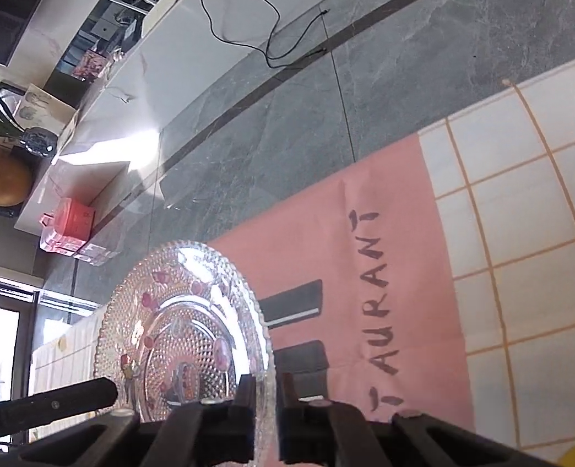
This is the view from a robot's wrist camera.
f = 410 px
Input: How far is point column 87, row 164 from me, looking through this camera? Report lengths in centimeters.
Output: 169.0 centimeters
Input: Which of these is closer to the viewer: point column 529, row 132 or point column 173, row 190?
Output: point column 529, row 132
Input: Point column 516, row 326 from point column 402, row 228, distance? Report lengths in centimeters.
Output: 8.6 centimeters
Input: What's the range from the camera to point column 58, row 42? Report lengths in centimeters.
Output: 137.0 centimeters
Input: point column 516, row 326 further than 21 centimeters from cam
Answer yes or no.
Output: no
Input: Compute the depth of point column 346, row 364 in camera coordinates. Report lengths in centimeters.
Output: 22.1 centimeters
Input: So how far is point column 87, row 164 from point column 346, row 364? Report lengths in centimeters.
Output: 178.0 centimeters
